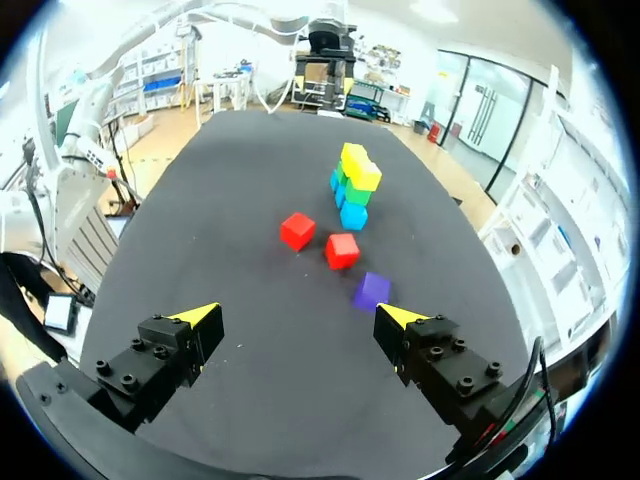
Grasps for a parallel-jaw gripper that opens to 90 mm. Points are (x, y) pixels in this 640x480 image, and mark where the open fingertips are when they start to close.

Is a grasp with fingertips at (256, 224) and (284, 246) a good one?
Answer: No

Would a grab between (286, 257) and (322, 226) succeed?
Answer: Yes

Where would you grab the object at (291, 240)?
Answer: [[263, 236], [328, 236]]

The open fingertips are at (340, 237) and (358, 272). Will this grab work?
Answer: Yes

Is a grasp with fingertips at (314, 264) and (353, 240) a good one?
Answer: Yes

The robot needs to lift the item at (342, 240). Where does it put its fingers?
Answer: [[314, 256], [363, 254]]

